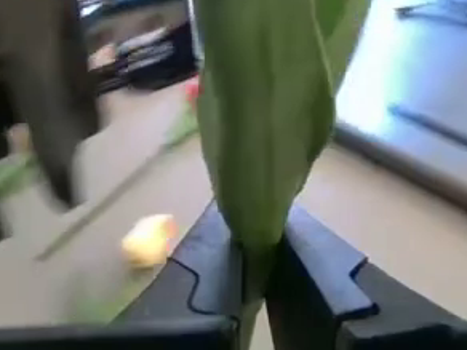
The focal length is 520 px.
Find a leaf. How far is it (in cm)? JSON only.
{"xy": [266, 91], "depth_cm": 7.6}
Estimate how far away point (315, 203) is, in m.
0.489
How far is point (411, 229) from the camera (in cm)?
44.7
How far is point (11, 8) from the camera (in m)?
0.147
